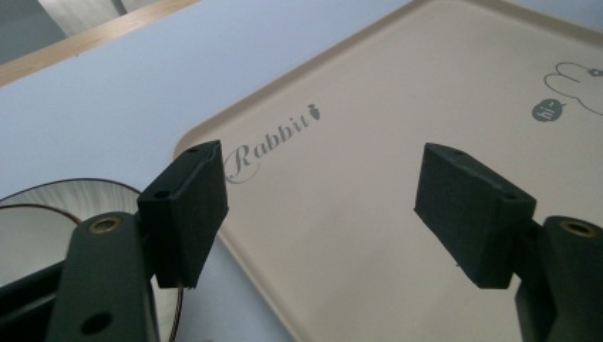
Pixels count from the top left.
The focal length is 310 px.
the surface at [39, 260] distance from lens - 16.0 cm.
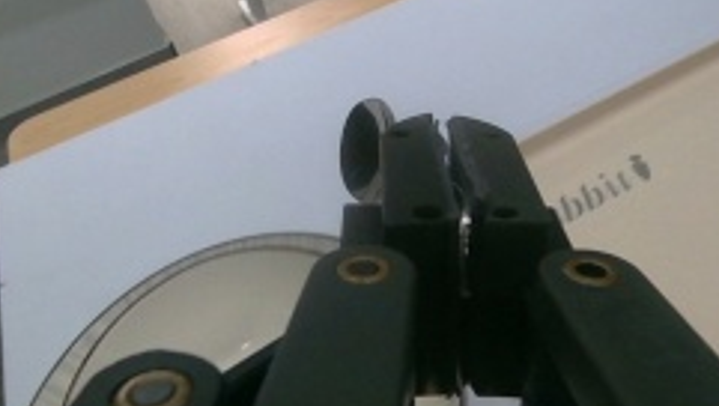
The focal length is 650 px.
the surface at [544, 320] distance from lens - 7.6 cm.
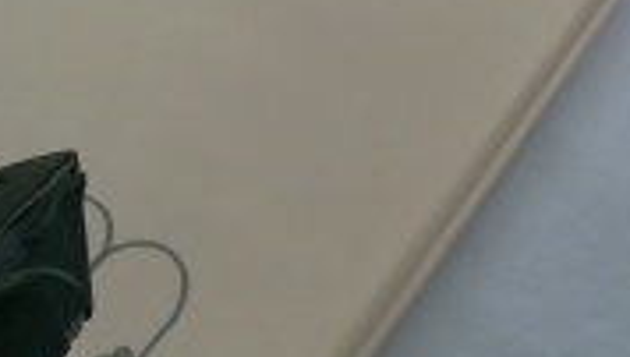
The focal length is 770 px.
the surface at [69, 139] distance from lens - 18.9 cm.
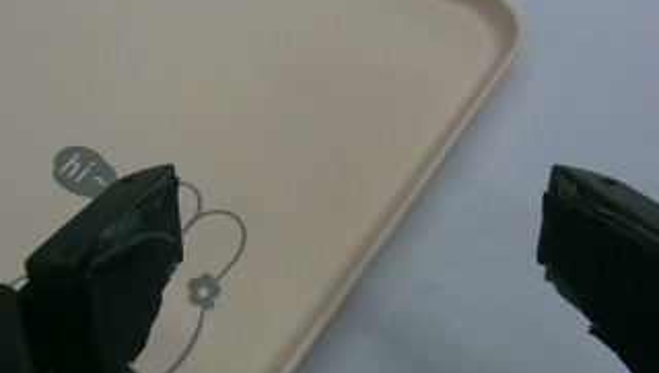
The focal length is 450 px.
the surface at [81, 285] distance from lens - 6.3 cm.
